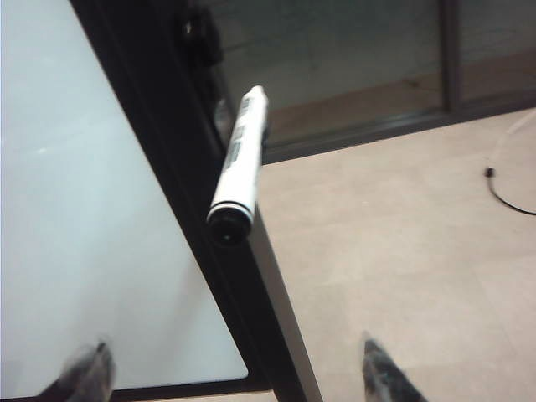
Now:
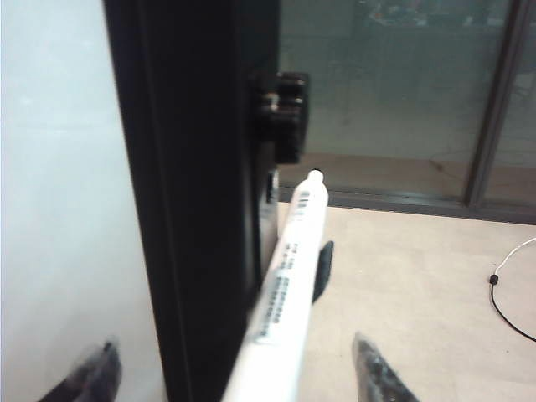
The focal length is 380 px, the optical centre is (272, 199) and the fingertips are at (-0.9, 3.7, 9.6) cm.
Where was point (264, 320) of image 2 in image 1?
[229, 162]
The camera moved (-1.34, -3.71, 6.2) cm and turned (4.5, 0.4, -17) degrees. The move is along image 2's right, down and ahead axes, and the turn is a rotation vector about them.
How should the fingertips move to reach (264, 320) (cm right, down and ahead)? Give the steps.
Match in image 1: (229, 162)
Lens distortion: small
Without the rotation = (229, 162) rotated by (-4.5, -0.4, 17) degrees = (235, 180)
Shift in y = 180 - 320 = -140 px
Pixels from centre = 180 - 199 = -19 px
Depth = (focal length × move down - pixels from centre × move ahead) / shift = (380 × (-3.71) - (-19) × 6.2) / (-140) = (-1409.8 - (-117.8)) / (-140) = -1292 / (-140) = 9.2 cm
Right of the camera = (x - centre x) × depth / focal length = (264 - 272) × 9.2 / 380 = -0.2 cm
Down from the camera = (y - centre y) × depth / focal length = (320 - 199) × 9.2 / 380 = 2.9 cm
Offset = (right, down, depth) - fingertips = (-0.2, 2.9, 9.2) - (-0.9, 3.7, 9.6) = (0.7, -0.8, -0.4) cm
Would closing now pinch that exact spot? yes
